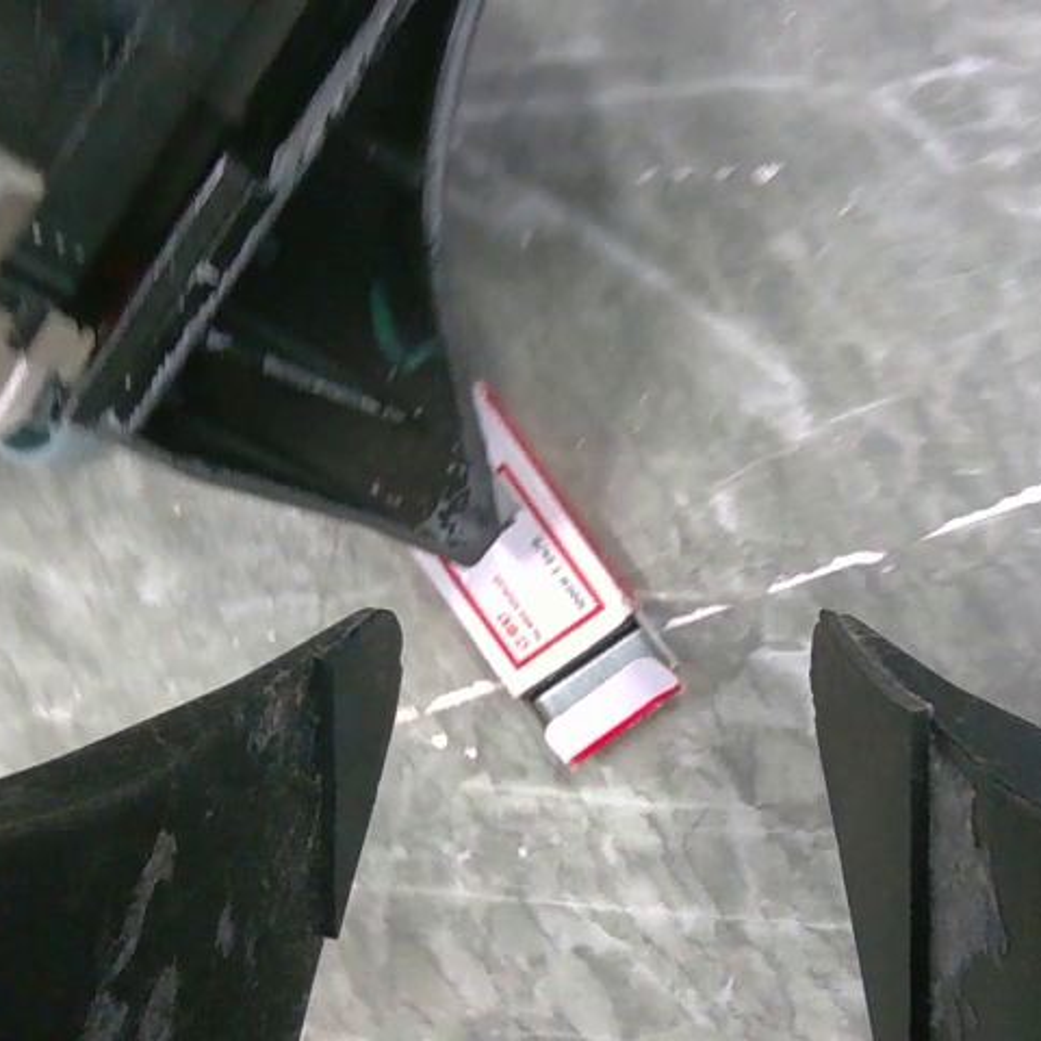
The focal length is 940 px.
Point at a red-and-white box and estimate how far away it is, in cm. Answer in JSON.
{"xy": [543, 606], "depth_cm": 22.8}
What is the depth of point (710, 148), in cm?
24.0
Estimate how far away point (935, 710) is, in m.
0.10
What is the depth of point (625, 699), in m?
0.23
